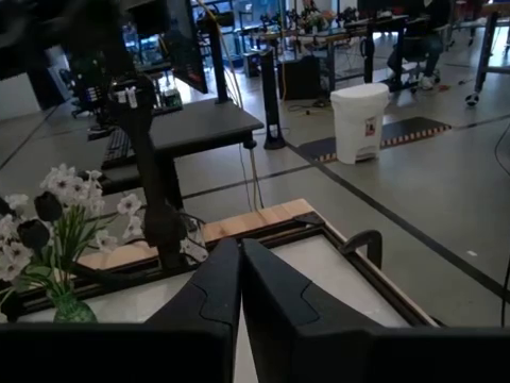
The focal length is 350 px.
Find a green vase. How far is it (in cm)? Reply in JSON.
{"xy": [73, 312], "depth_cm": 61.0}
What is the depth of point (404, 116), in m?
3.956
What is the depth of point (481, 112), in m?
3.670
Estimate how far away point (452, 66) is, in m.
5.049
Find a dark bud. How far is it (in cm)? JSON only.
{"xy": [48, 205], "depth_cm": 48.1}
